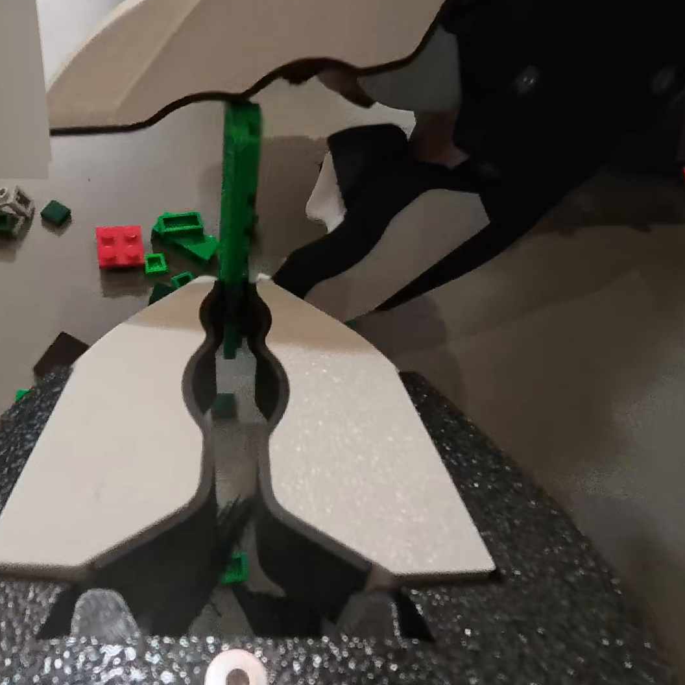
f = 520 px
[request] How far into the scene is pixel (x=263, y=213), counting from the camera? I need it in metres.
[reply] 0.210 m.
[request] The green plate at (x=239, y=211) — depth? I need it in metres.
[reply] 0.109 m.
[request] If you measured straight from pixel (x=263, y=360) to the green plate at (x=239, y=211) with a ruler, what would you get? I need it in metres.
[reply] 0.034 m.
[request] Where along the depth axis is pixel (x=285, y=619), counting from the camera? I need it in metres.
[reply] 0.155 m.
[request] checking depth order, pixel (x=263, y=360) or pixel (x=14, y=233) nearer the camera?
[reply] Pixel (x=263, y=360).
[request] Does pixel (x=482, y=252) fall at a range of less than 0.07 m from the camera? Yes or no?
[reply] No.
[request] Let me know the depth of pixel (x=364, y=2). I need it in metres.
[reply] 0.102 m.
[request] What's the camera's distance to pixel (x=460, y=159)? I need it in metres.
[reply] 0.157 m.
